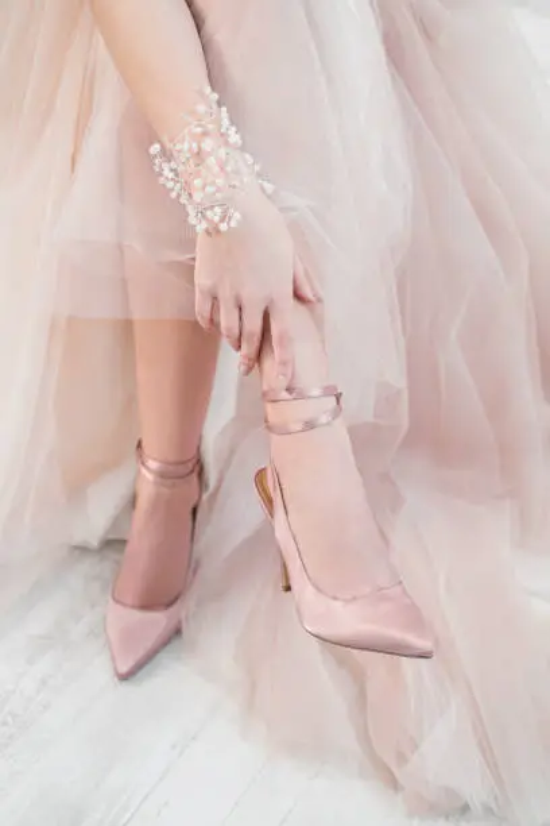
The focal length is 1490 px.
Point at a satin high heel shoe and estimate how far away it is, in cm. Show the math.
Location: (312, 602)
Opposite edges: (266, 394), (376, 651)
Size in pixels = sqrt((376 - 266)**2 + (651 - 394)**2) = 280 px
Actual size ~ 23.5 cm
Distance from the camera = focal length * actual size / size in pixels = 1490 * 23.5 / 280 = 125.1 cm
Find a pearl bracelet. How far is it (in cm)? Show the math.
Location: (208, 168)
Opposite edges: (204, 91), (216, 234)
Size in pixels = sqrt((216 - 204)**2 + (234 - 91)**2) = 144 px
Actual size ~ 12.0 cm
Distance from the camera = focal length * actual size / size in pixels = 1490 * 12.0 / 144 = 124.2 cm
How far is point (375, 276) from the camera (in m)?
1.353
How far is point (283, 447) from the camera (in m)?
1.288
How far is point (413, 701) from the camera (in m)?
1.310
